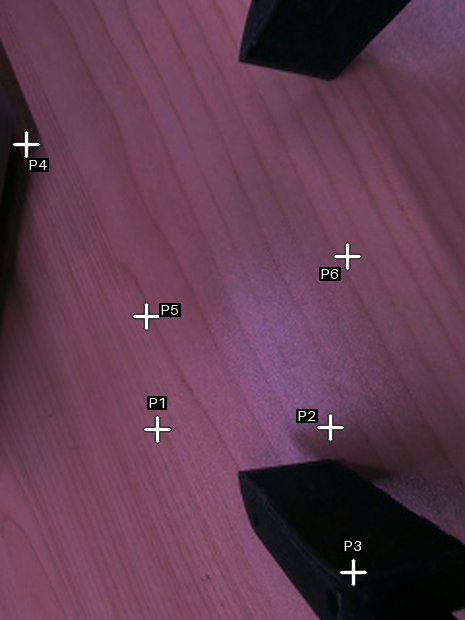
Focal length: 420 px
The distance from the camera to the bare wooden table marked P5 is 16 cm.
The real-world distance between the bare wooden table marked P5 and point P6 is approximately 8 cm.
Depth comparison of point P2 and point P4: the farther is point P4.
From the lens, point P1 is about 15 cm away.
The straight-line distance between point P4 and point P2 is 17 cm.
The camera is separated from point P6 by 12 cm.
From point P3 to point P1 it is 10 cm.
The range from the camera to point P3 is 6 cm.
